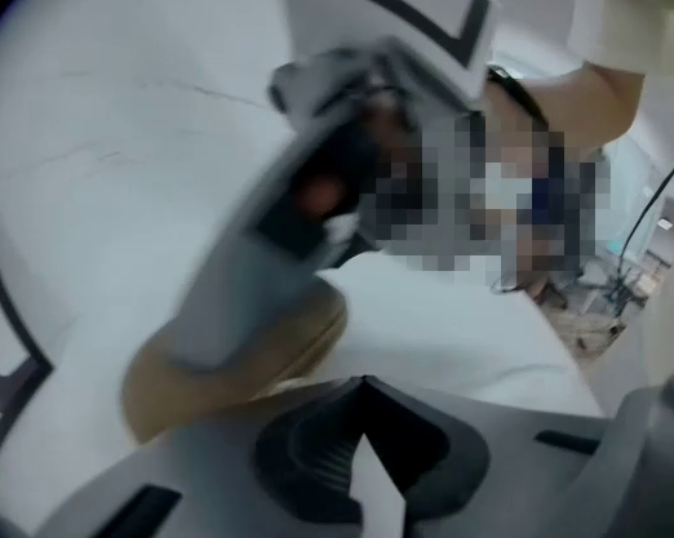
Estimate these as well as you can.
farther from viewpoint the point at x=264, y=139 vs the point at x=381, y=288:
The point at x=264, y=139.
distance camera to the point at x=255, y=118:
0.471 m.
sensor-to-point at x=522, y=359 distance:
0.133 m.
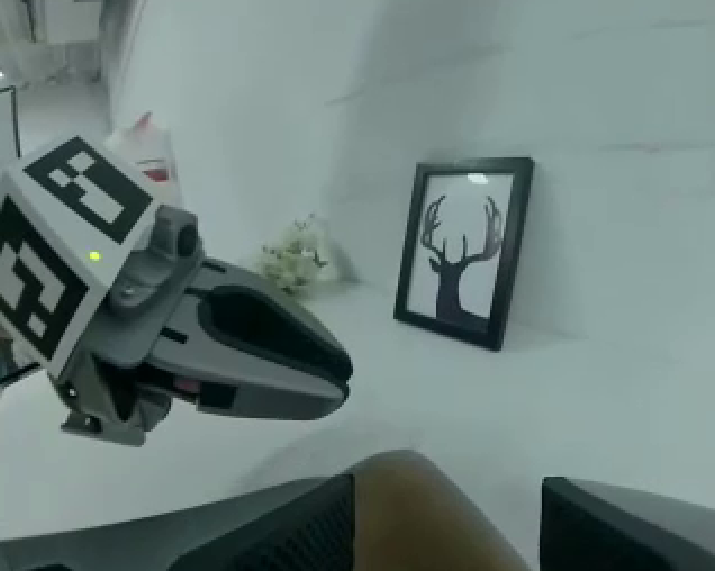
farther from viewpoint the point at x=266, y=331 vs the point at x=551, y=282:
The point at x=551, y=282.
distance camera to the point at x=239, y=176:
0.899 m.
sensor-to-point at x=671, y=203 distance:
0.212 m.
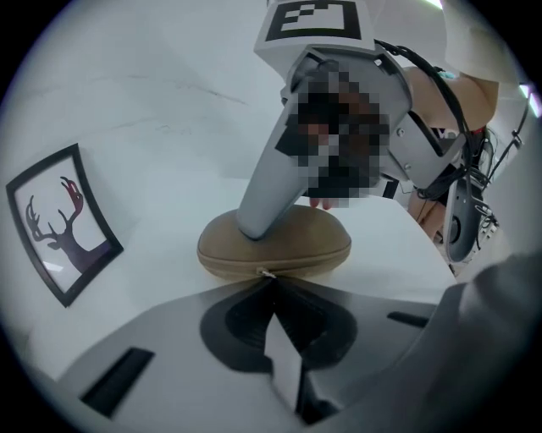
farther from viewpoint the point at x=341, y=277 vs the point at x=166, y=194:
The point at x=166, y=194.
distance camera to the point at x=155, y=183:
0.234 m.
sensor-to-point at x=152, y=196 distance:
0.234 m.
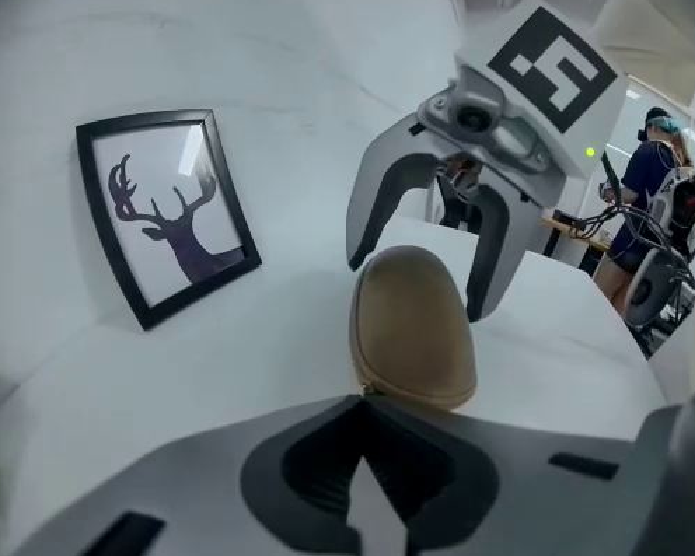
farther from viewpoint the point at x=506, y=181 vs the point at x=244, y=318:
The point at x=244, y=318.
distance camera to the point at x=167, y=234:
0.175 m.
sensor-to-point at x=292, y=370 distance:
0.145 m.
